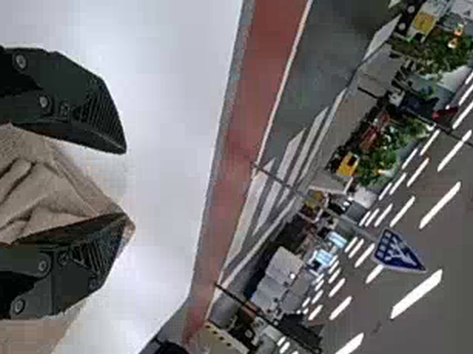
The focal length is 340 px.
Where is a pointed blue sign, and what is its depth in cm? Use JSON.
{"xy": [399, 253], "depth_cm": 316.9}
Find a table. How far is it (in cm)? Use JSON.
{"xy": [168, 116], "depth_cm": 41.3}
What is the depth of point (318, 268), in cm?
1063.1
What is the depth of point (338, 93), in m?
5.863
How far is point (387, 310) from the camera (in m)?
5.556
